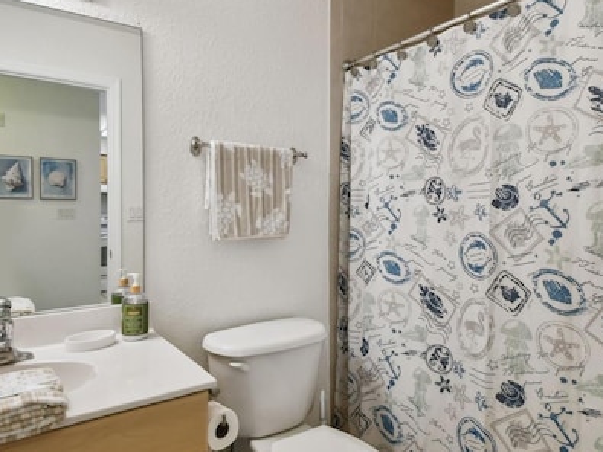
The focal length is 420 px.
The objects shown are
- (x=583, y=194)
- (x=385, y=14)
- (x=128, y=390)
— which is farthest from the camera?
(x=385, y=14)

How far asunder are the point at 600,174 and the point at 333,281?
1.04m

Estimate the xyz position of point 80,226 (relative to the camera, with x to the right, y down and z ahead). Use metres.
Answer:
(-0.70, 0.00, 1.28)

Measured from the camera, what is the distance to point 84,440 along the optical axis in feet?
2.71

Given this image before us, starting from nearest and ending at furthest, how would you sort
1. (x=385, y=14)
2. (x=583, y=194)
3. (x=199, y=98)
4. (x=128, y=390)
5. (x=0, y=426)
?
(x=0, y=426), (x=128, y=390), (x=583, y=194), (x=199, y=98), (x=385, y=14)

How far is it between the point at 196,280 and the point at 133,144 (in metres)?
0.52

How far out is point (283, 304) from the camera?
1.71 metres

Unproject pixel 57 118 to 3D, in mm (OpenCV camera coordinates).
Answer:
(-751, -331, 1238)

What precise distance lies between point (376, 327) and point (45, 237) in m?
1.23

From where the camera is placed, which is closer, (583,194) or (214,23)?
(583,194)

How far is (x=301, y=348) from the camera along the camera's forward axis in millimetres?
1497

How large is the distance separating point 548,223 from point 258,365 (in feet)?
3.25

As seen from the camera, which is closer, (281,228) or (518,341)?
(518,341)

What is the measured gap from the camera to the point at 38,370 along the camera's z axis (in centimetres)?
100

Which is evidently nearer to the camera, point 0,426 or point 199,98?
point 0,426

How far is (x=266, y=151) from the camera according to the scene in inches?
62.1

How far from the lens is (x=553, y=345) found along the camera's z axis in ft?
4.11

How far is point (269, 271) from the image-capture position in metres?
1.67

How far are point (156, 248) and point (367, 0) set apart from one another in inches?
56.6

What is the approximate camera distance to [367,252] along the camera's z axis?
5.70 ft

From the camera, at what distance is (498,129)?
4.42 feet

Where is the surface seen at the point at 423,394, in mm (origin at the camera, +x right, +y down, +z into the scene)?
(441, 613, 1566)

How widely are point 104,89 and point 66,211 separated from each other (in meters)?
0.41
